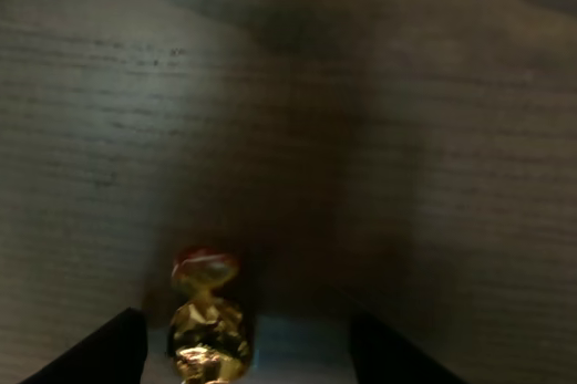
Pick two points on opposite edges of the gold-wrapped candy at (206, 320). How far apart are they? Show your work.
Physical size ≈ 1.7 cm
Opposite edges: (172, 320), (243, 320)
Apparent size = 243 − 172 = 71 px
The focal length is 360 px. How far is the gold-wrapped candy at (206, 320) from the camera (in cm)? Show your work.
Distance = focal length × physical size ÷ apparent size = 360 × 1.7 ÷ 71 = 8.6 cm
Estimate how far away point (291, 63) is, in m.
0.081
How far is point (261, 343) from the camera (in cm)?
10.1
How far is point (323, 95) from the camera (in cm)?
8.2
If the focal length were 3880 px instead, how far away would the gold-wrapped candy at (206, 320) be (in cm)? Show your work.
Distance = focal length × physical size ÷ apparent size = 3880 × 1.7 ÷ 71 = 92.9 cm
